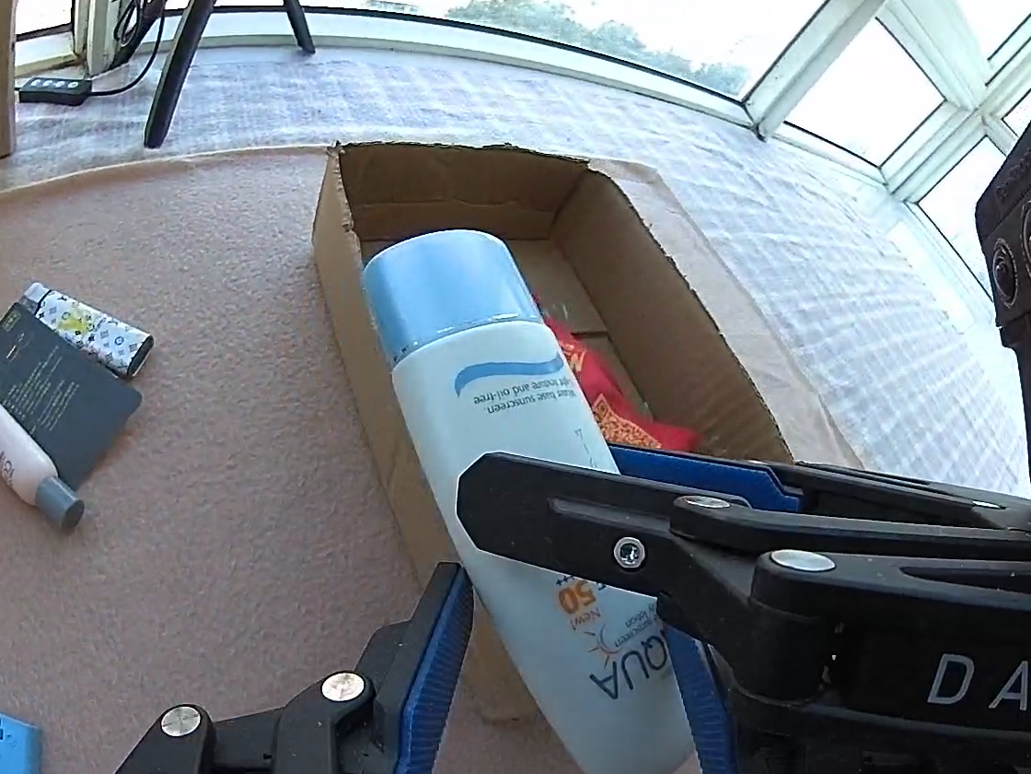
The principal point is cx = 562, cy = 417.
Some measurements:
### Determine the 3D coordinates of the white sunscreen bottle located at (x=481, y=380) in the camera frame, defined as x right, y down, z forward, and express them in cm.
(-1.8, -1.0, 11.3)

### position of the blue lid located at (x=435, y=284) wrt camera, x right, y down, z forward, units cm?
(-2.9, -3.1, 11.7)

